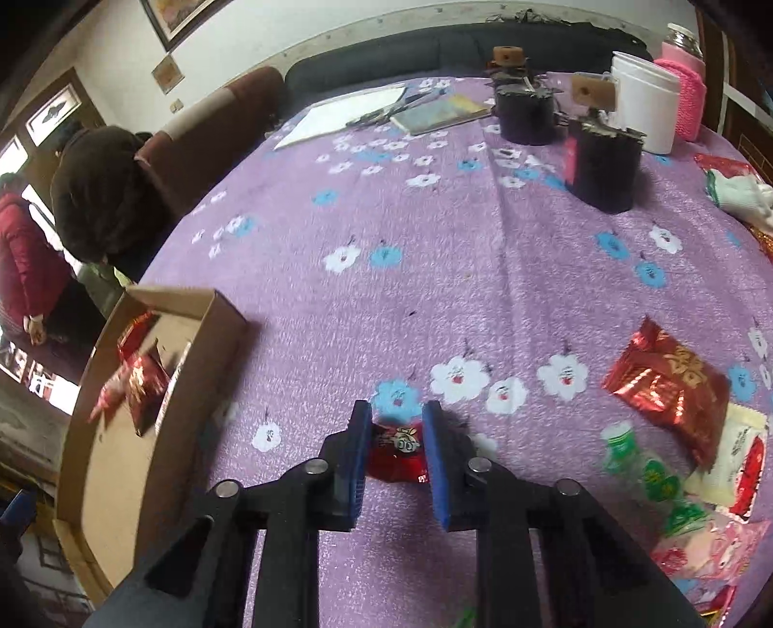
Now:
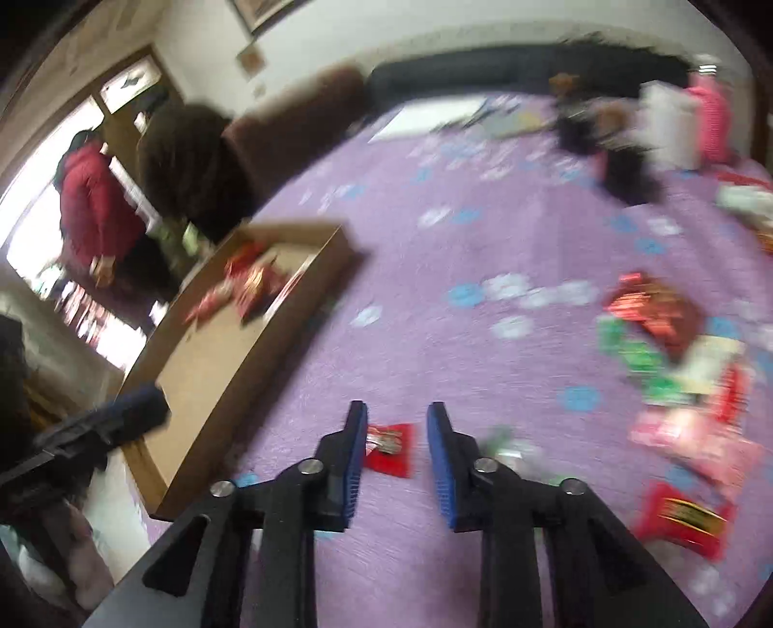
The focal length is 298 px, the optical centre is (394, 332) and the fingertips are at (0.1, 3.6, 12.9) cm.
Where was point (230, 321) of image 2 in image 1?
[130, 424]
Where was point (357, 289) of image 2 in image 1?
[250, 389]
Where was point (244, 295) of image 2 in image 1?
[132, 394]
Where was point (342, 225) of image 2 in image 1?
[216, 294]
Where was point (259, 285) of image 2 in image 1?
[142, 384]
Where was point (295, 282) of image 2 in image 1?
[174, 384]
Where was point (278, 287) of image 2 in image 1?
[164, 384]
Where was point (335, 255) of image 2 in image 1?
[219, 332]
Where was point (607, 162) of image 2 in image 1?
[575, 153]
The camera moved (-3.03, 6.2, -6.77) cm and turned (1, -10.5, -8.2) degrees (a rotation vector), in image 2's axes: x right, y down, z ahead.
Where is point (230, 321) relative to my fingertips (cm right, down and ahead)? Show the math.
Same point in image 1: (130, 424)
Lens distortion: too large to triangulate
Estimated depth ≈ 27.8 cm
Right of the camera ≈ -17.2 cm
Down from the camera ≈ -1.1 cm
From the fingertips = (right, down, depth) - fingertips = (-17.2, -1.1, 27.8) - (0.1, 3.6, 12.9) = (-17.3, -4.7, 14.9) cm
Between the fingers? no
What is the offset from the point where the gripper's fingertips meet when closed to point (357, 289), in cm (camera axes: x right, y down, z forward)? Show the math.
Same point in image 1: (250, 389)
Lens distortion: large, but it mostly cancels out here
With the camera's turn undone = (250, 389) rotated by (-1, 10.5, 8.2) degrees = (306, 374)
Parallax in y = 374 - 289 = 85 px
Pixels from centre = 374 - 332 = 42 px
Depth = (focal length · move down - pixels from centre · move ahead) / parallax = (298 · 6.2 - 42 · (-6.77)) / 85 = (1847.6 - (-284.34)) / 85 = 2131.94 / 85 = 25.1 cm
Right of the camera = (x - centre x) · depth / focal length = (357 - 394) · 25.1 / 298 = -3.1 cm
Down from the camera = (y - centre y) · depth / focal length = (289 - 332) · 25.1 / 298 = -3.6 cm
From the fingertips = (right, down, depth) - fingertips = (-3.1, -3.6, 25.1) - (0.1, 3.6, 12.9) = (-3.2, -7.2, 12.2) cm
Between the fingers? no
